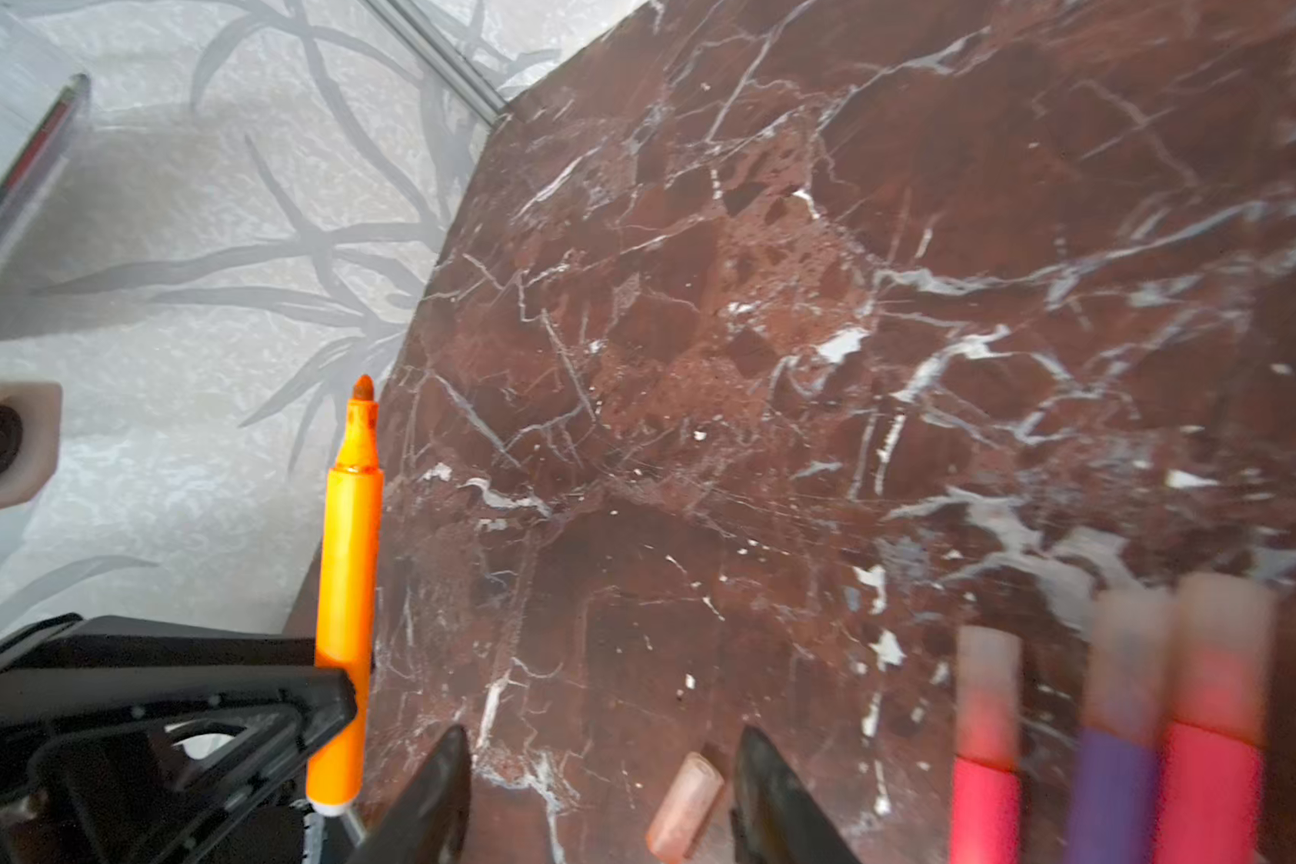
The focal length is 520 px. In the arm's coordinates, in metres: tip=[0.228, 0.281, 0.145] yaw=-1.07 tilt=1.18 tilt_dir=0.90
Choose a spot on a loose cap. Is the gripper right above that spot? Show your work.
Loose cap: at (684, 806)
Going straight down, the gripper lands at: (861, 770)
Error right in the image ≈ -0.065 m
Error up in the image ≈ -0.010 m
Image right, in the arm's axes = (cos(yaw), sin(yaw)) = (cos(-1.07), sin(-1.07)) = (0.480, -0.877)
Image up, in the arm's axes = (-sin(yaw), cos(yaw)) = (0.877, 0.480)
Move = error right × image right + error up × image up = -0.065 × (0.480, -0.877) + (-0.010) × (0.877, 0.480) = (-0.040, 0.052) m
New position = tip + move = (0.228, 0.281) + (-0.040, 0.052) = (0.188, 0.333) m
Distance to move = √((-0.040)² + 0.052²) = 0.066 m
Lined up (within 0.02 m)? 0.066 ≥ 0.02, so no
